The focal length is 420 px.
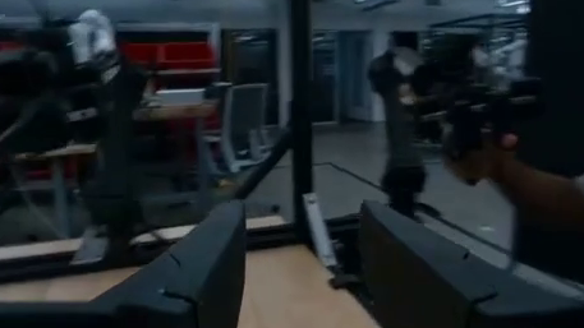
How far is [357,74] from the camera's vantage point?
558.9 centimetres

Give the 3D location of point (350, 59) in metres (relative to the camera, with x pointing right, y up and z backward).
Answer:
(0.781, 1.406, -5.542)

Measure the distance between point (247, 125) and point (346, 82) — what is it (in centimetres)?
262.4

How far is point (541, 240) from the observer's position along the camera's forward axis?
2.416m

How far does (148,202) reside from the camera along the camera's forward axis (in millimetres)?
2946

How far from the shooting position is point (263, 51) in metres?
5.243

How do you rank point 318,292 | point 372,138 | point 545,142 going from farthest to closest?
point 372,138, point 545,142, point 318,292

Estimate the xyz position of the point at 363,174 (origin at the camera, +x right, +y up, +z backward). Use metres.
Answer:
(0.779, -0.109, -4.596)

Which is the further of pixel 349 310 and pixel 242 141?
pixel 242 141

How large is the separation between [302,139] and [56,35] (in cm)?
47.5

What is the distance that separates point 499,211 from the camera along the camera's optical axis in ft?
11.569

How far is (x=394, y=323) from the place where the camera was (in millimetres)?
93

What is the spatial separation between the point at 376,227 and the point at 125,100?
2.531 feet

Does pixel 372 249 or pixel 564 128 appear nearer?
pixel 372 249

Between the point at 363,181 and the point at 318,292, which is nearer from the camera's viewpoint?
the point at 318,292

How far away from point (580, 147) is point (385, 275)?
88.32 inches

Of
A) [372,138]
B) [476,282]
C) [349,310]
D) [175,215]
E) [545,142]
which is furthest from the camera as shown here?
[372,138]

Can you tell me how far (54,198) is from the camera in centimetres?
314.1

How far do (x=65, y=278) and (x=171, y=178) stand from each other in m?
2.749

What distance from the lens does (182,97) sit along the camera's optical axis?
271.7 centimetres

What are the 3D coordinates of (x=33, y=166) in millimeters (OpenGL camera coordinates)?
(-1908, -19, -2955)

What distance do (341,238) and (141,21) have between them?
4.768 meters

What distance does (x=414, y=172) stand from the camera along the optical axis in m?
0.929
